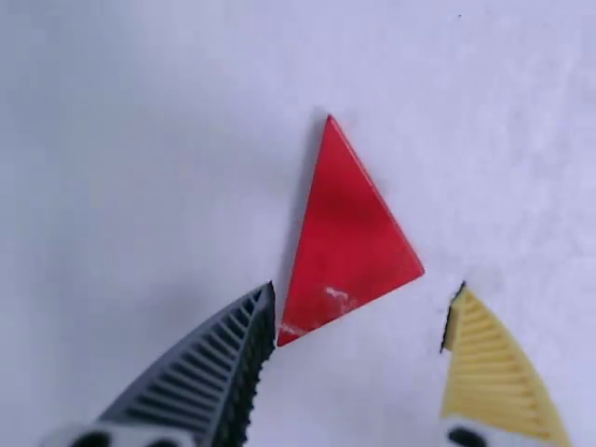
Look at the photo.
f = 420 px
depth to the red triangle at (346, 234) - 6.3 inches
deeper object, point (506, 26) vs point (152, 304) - point (152, 304)
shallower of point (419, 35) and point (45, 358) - point (419, 35)
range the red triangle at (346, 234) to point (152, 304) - 3.7 inches
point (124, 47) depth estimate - 6.4 inches
